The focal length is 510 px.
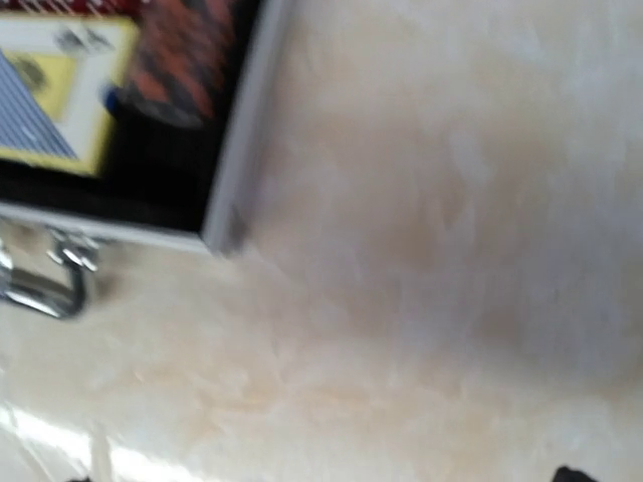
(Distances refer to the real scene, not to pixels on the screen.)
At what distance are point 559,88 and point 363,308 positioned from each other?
0.403ft

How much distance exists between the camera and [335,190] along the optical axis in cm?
20.1

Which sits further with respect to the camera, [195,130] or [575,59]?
[575,59]

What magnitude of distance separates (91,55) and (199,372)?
0.135m

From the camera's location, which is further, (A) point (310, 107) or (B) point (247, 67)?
(A) point (310, 107)

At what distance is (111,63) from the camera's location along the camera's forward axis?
0.189 meters

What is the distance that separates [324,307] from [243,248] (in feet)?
0.129

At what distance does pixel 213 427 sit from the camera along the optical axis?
0.640 feet

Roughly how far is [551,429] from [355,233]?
110 millimetres

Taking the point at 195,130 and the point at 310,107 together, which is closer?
the point at 195,130

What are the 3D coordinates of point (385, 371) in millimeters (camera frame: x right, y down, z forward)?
(26, 50, 192)

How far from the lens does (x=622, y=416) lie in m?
0.182

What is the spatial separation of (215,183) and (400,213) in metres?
0.072

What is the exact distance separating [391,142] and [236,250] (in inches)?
2.96

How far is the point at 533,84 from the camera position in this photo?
0.199 meters

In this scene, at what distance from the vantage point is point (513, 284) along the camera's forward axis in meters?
0.191

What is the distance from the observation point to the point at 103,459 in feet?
0.648

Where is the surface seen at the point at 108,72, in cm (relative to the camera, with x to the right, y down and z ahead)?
(-8.2, -6.6, 18.9)

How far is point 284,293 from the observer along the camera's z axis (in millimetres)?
198

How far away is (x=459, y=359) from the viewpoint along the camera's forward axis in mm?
190

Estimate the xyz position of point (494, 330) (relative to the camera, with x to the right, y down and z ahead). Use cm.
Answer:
(6.9, 3.5, 19.0)
